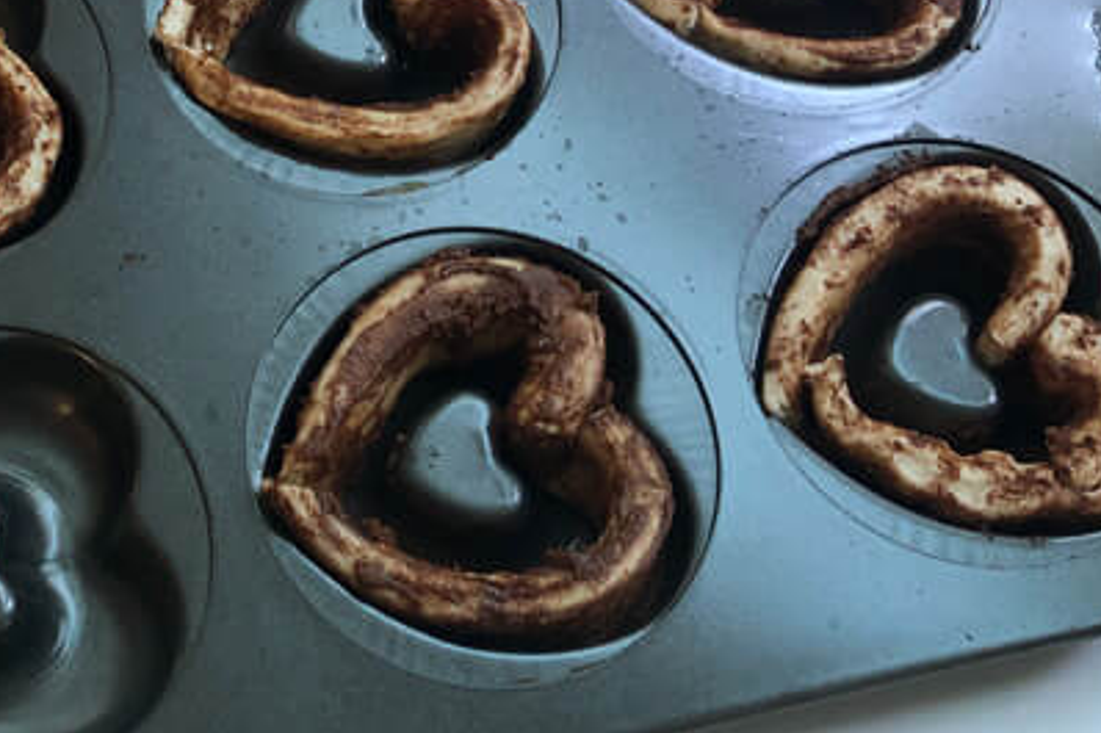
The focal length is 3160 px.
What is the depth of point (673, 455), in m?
0.61
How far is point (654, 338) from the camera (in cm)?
62.4
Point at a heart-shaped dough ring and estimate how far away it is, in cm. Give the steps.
Pixel: (524, 427)
Edges: (366, 300), (621, 632)
Size in the image = sqrt((621 - 366)^2 + (632 - 300)^2) = 419 px
Real size ≈ 8.1 cm
Depth = focal length * real size / size in the image = 3160 * 8.1 / 419 = 61.1 cm
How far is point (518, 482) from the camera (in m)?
0.62
